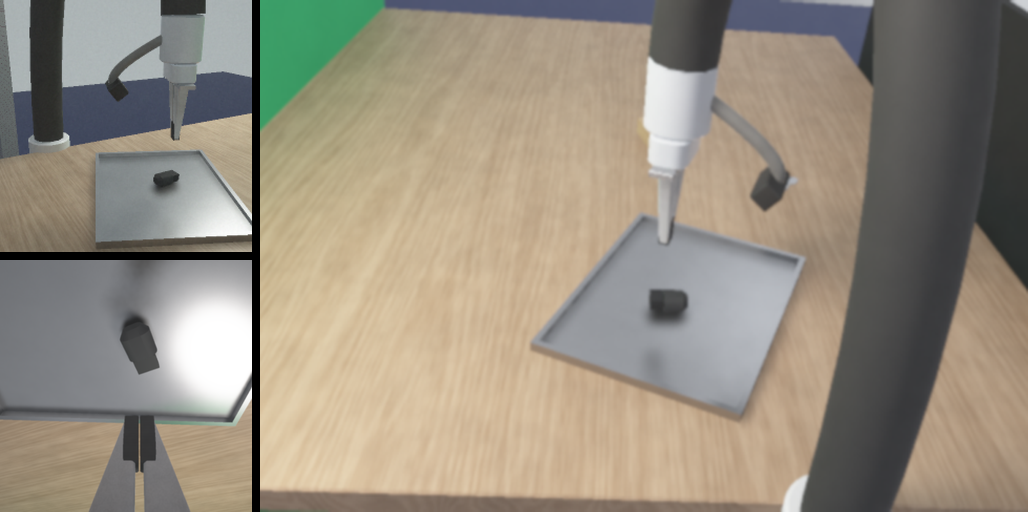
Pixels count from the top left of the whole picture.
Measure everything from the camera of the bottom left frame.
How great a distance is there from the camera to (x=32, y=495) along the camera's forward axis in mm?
389

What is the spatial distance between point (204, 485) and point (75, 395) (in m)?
0.310

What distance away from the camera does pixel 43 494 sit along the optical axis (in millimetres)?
386

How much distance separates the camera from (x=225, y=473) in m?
0.326

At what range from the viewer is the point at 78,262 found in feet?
0.452

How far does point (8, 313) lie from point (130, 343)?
0.340 feet

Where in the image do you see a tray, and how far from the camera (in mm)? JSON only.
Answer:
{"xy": [82, 317], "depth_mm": 162}

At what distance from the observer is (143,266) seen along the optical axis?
13.7 centimetres

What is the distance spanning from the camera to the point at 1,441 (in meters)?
0.278

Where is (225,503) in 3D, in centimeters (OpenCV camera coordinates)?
(22.3, 26.0, 40.6)

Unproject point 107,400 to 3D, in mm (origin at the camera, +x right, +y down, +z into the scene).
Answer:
(-21, 17, 220)

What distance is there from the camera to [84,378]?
7.95 inches

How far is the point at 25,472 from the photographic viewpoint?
333 millimetres

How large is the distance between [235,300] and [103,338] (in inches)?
4.53

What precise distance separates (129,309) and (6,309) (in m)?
0.101

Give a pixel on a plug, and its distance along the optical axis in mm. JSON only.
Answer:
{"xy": [140, 347], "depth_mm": 156}

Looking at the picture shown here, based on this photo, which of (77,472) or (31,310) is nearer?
(31,310)
